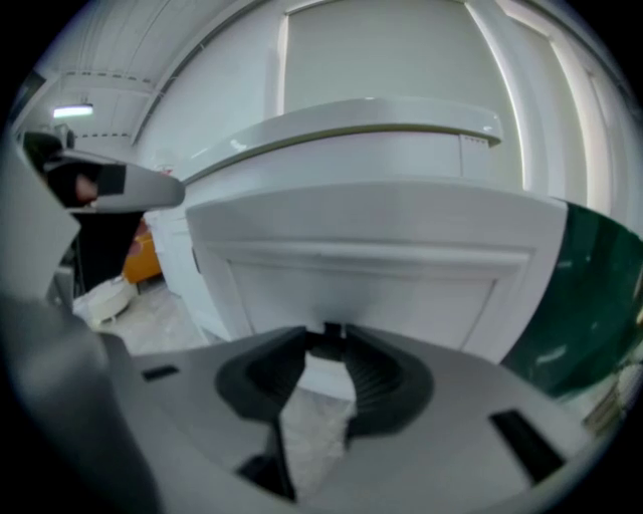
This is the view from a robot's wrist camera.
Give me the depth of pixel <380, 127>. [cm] about 16.8 cm
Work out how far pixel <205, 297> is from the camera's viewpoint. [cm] about 46.3 cm
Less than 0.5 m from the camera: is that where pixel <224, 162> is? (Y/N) Y
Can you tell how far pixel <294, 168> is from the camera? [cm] about 22.8 cm
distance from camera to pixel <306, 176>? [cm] about 22.6 cm
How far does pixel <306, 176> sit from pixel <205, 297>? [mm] about 550 mm
